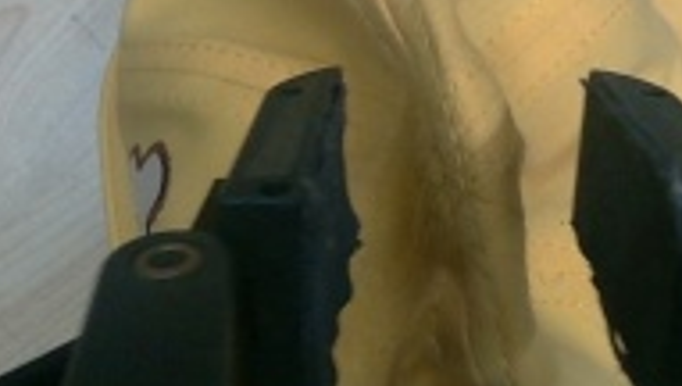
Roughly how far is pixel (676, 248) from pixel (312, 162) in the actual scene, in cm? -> Best guess: 3.8 centimeters.
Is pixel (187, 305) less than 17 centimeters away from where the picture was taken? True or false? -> true
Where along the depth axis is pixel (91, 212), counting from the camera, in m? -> It's 0.245 meters away.
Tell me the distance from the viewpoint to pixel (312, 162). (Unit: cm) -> Roughly 8.5 centimeters from the viewpoint.
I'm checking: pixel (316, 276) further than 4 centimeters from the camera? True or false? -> true
